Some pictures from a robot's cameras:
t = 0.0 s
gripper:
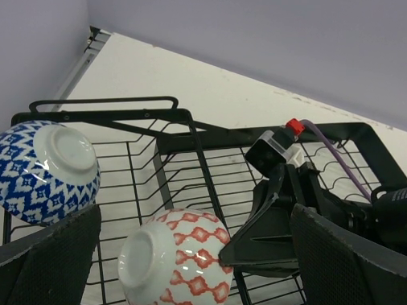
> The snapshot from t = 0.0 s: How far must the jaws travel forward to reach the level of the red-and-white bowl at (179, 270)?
~2.5 cm
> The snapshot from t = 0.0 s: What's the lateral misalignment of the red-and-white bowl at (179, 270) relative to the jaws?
left by 1.5 cm
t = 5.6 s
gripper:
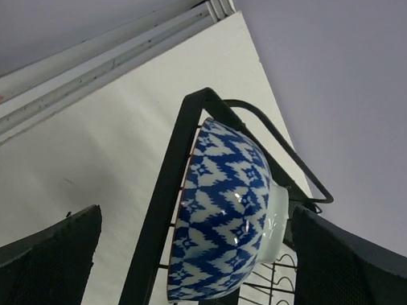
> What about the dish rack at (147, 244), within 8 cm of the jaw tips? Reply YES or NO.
YES
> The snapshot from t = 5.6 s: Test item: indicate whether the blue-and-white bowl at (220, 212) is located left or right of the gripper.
right
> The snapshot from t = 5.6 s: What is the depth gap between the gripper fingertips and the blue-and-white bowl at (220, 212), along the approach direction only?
~0.5 cm
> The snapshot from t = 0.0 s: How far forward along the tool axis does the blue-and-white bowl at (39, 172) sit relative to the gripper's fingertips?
~10.4 cm
